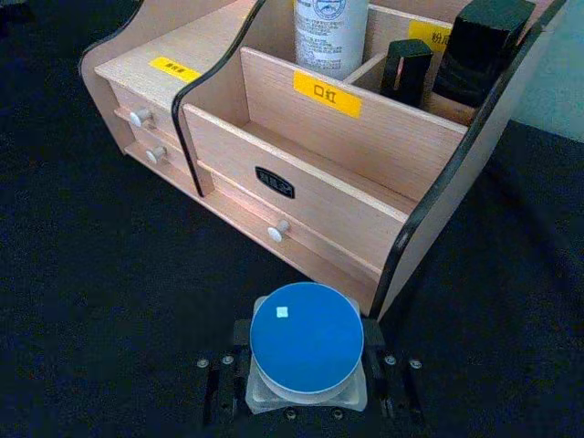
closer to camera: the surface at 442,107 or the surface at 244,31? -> surface at 442,107
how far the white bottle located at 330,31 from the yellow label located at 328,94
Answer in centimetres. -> 3.6
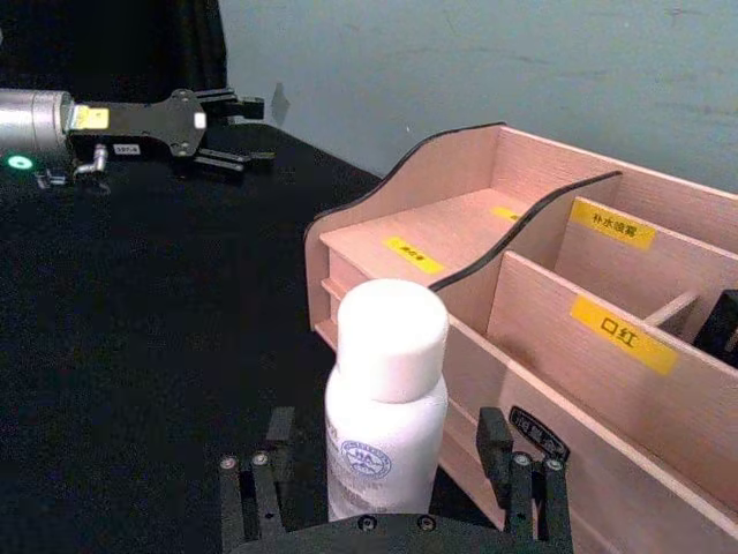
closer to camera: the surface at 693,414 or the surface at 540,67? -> surface at 693,414
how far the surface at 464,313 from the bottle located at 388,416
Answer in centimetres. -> 13.3
